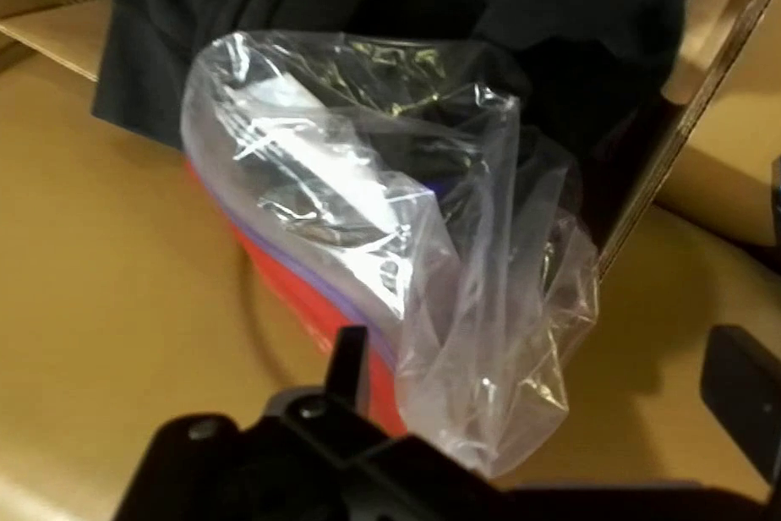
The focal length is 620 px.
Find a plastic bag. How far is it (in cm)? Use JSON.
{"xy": [366, 159], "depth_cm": 26.5}
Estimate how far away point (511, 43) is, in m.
0.300
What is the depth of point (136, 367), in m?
0.309
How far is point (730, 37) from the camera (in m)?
0.266
